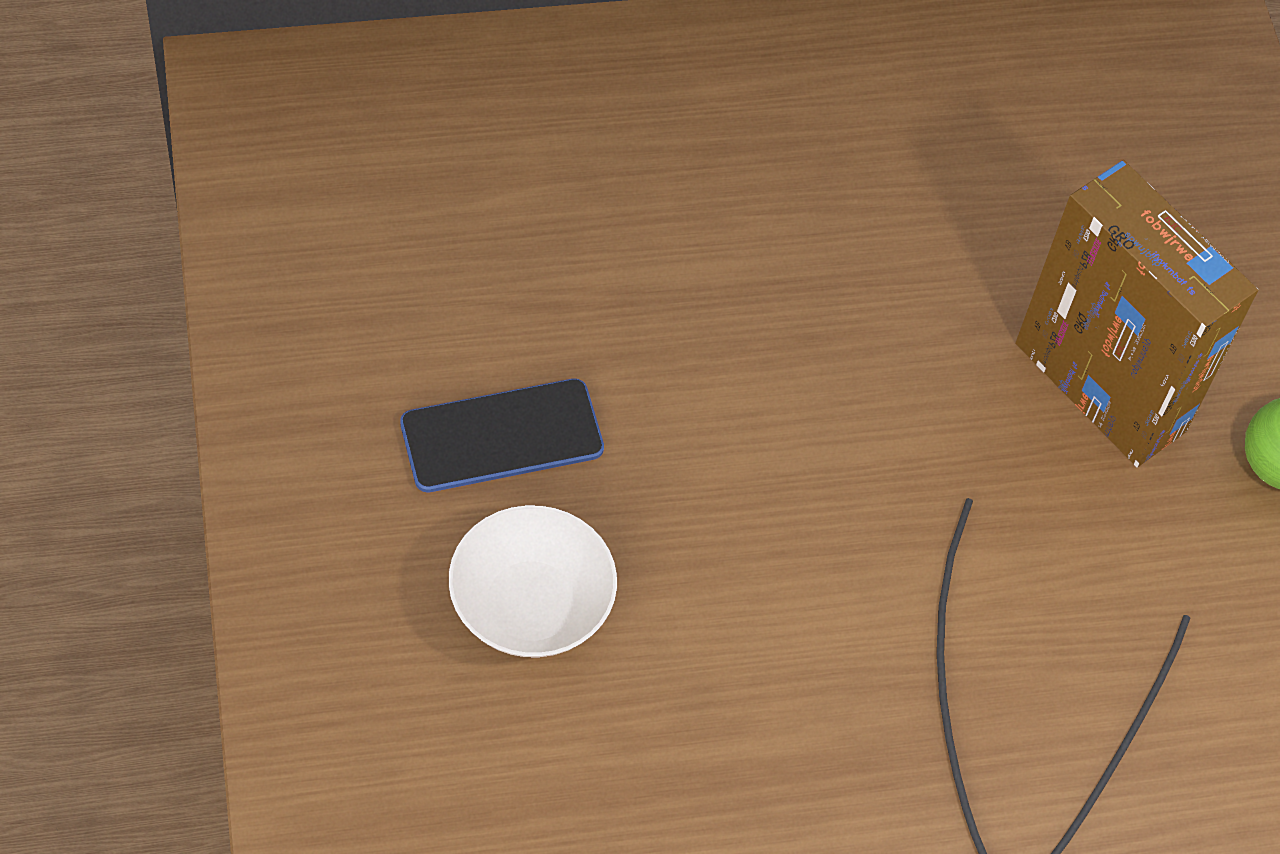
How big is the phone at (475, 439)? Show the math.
Actual size: about 15.8 cm
Endpoints: (408, 453), (595, 416)
Apparent size = sqrt((595 - 408)^2 + (453 - 416)^2) = 191 px
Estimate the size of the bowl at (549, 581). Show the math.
Actual size: about 13.1 cm
Endpoints: (449, 581), (616, 581)
Apparent size = 616 - 449 = 167 px
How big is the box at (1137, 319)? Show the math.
Actual size: about 17.5 cm
Endpoints: (1054, 239), (1208, 388)
Apparent size = sqrt((1208 - 1054)^2 + (388 - 239)^2) = 214 px
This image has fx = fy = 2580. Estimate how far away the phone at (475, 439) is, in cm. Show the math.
Distance from the camera = focal length * actual size / apparent size = 2580 * 15.8 / 191 = 213.4 cm
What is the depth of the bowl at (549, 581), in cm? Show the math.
Distance from the camera = focal length * actual size / apparent size = 2580 * 13.1 / 167 = 202.4 cm
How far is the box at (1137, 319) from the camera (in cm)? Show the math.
Distance from the camera = focal length * actual size / apparent size = 2580 * 17.5 / 214 = 211.0 cm
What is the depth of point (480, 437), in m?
2.115
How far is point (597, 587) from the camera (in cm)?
204.0
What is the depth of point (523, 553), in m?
2.064
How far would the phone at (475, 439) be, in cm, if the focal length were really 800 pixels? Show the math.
Distance from the camera = focal length * actual size / apparent size = 800 * 15.8 / 191 = 66.2 cm
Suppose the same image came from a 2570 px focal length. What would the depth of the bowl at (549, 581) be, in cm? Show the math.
Distance from the camera = focal length * actual size / apparent size = 2570 * 13.1 / 167 = 201.6 cm
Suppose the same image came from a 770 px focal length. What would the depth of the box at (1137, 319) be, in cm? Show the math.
Distance from the camera = focal length * actual size / apparent size = 770 * 17.5 / 214 = 63.0 cm
